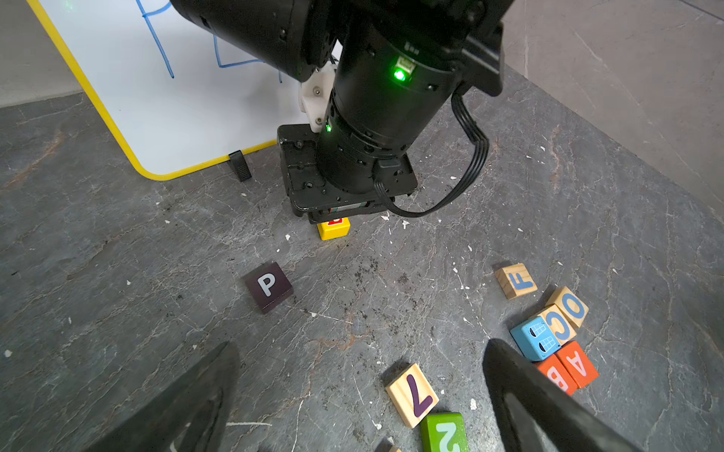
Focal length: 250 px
Q: In the camera view, which side of the plain wooden block at (514, 277), left or right, faces toward the gripper?
A: left
Q: If a tool sweeps the plain wooden block at (514, 277) rightward in the camera image, does the plain wooden block at (514, 277) get closer to the yellow block at (333, 229)?
A: no
